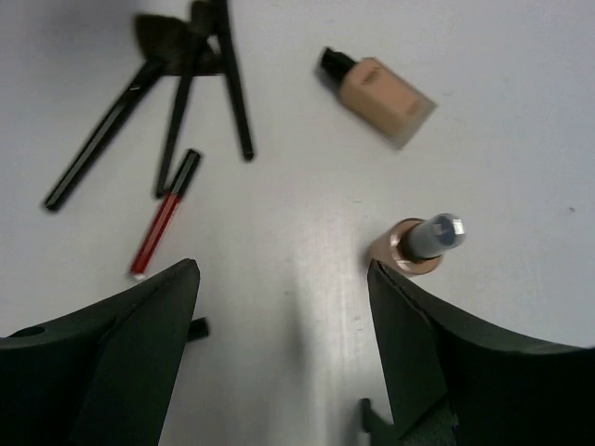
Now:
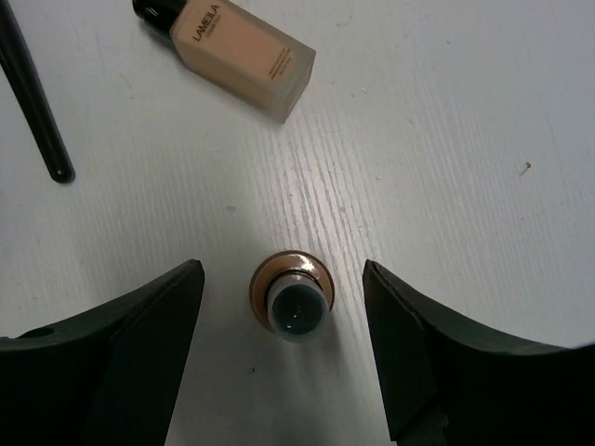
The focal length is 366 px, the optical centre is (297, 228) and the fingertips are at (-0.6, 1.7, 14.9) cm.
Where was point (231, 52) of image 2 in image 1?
[383, 96]
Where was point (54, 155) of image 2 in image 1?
[248, 141]
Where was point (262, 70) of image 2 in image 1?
[402, 109]
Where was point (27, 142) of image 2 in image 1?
[227, 130]
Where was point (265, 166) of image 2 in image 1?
[384, 176]
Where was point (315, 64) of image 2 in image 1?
[433, 114]
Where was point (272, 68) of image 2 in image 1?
[408, 110]
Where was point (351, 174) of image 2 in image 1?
[443, 192]
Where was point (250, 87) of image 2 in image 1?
[389, 120]
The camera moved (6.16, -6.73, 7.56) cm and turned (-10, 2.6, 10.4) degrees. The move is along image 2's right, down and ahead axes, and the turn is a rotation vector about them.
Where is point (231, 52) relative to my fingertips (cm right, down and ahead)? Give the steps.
In image 1: (383, 96)
Lens distortion: small
With the camera's turn undone = (383, 96) rotated by (10, -2.6, -10.4) degrees = (339, 7)
Parallax in x = 339 − 231 = 108 px
Pixels from centre = 339 − 297 = 42 px
Depth = (focal length × move right − pixels from centre × move ahead) ÷ parallax = (366 × 6.16 − 42 × 7.56) ÷ 108 = (2254.56 − 317.52) ÷ 108 = 1937.04 ÷ 108 = 17.9 cm
Right of the camera = (x − centre x) × depth ÷ focal length = (231 − 297) × 17.9 ÷ 366 = -3.2 cm
Down from the camera = (y − centre y) × depth ÷ focal length = (52 − 228) × 17.9 ÷ 366 = -8.6 cm
From the fingertips = (right, down, depth) − fingertips = (-3.2, -8.6, 17.9) − (-0.6, 1.7, 14.9) = (-2.6, -10.3, 3.0) cm
If I closed now, would that point be between the fingertips? no
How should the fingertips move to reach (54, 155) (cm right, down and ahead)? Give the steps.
In image 1: (248, 141)
Lens distortion: small
With the camera's turn undone = (248, 141) rotated by (10, -2.6, -10.4) degrees = (206, 82)
Parallax in x = 206 − 54 = 152 px
Pixels from centre = 206 − 297 = -91 px
Depth = (focal length × move right − pixels from centre × move ahead) ÷ parallax = (366 × 6.16 − (-91) × 7.56) ÷ 152 = (2254.56 − (-687.96)) ÷ 152 = 2942.52 ÷ 152 = 19.4 cm
Right of the camera ≈ -13.1 cm
Down from the camera ≈ -3.9 cm
From the fingertips = (right, down, depth) − fingertips = (-13.1, -3.9, 19.4) − (-0.6, 1.7, 14.9) = (-12.5, -5.6, 4.5) cm
If I closed now, would that point be between the fingertips? no
